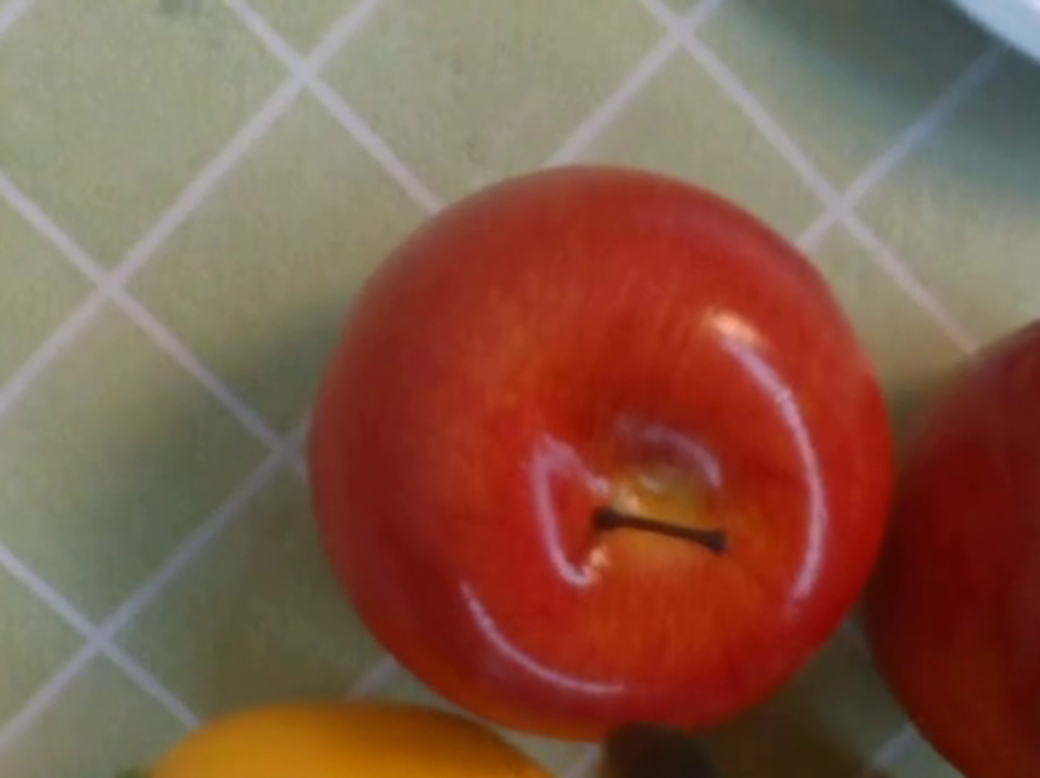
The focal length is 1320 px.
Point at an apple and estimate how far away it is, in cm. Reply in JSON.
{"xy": [603, 445], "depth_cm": 16.3}
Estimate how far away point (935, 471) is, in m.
0.194
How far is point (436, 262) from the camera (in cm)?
16.8
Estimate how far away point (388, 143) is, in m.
0.223
